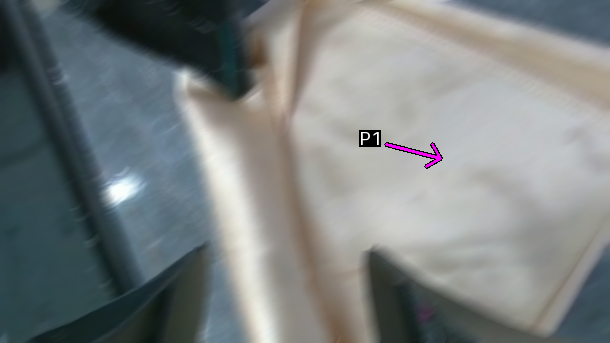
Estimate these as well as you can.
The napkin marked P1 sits 0.102 meters from the gripper's fingertips.
